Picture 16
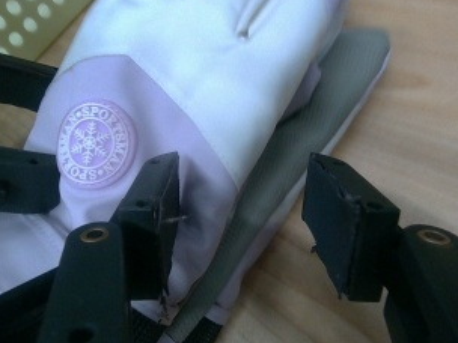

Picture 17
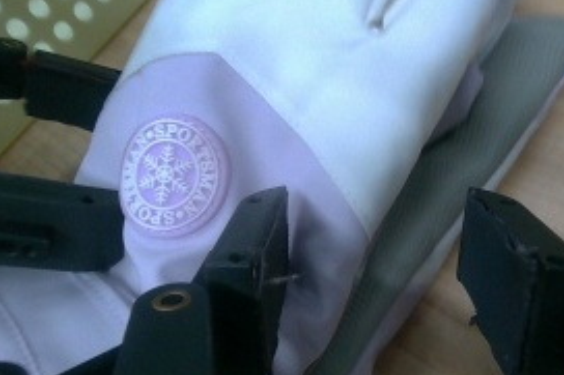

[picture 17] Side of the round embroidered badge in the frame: left.
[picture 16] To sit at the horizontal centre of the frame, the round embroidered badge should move right.
